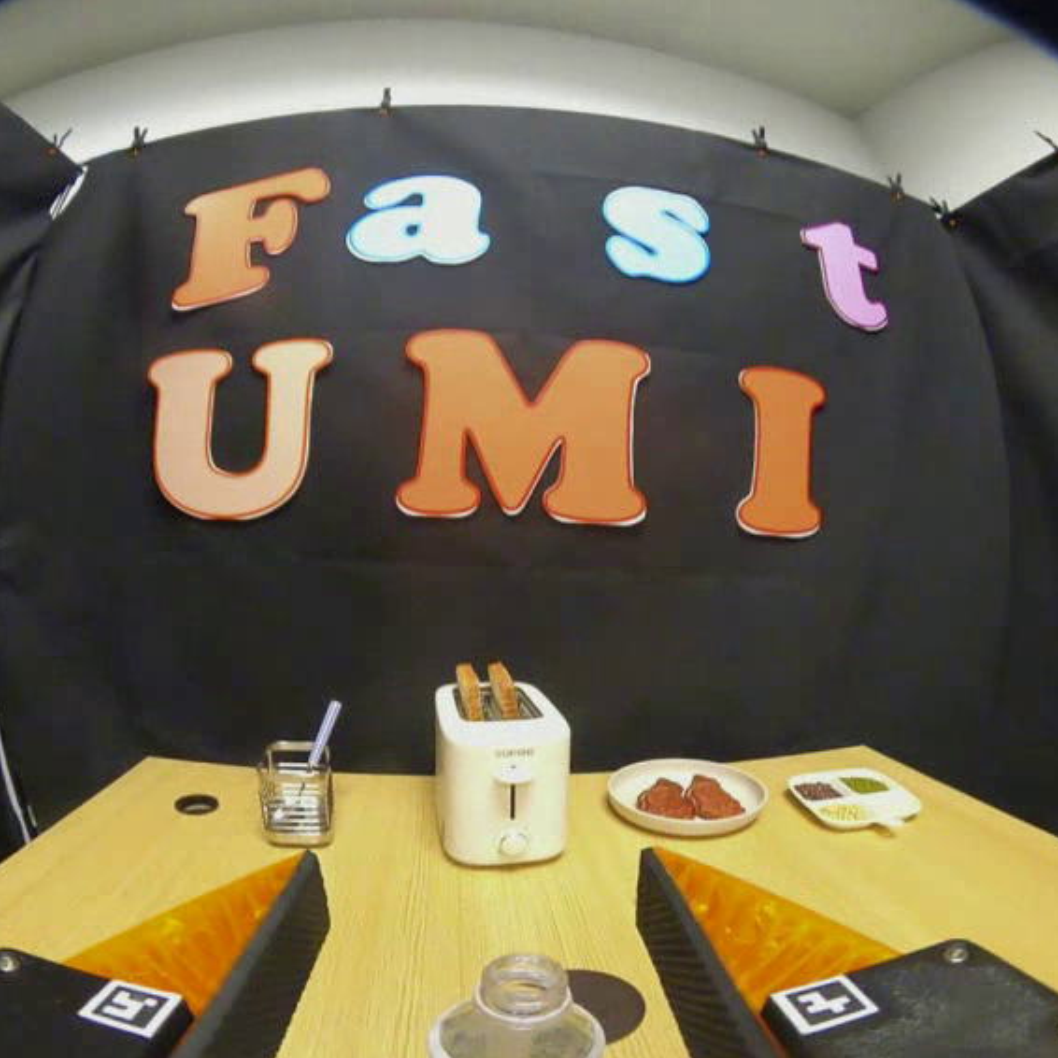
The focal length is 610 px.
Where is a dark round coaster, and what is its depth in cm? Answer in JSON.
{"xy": [608, 995], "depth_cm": 32.5}
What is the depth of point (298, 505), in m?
0.793
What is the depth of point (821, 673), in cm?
86.9
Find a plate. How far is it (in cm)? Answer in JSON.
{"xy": [632, 780], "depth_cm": 71.0}
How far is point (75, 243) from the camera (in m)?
0.717
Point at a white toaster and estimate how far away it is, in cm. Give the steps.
Pixel: (500, 756)
Opposite edges: (438, 775), (567, 771)
Size in pixels = sqrt((567 - 438)**2 + (775 - 771)**2) = 129 px
Real size ~ 11.3 cm
Distance from the camera = focal length * real size / size in pixels = 610 * 11.3 / 129 = 53.4 cm
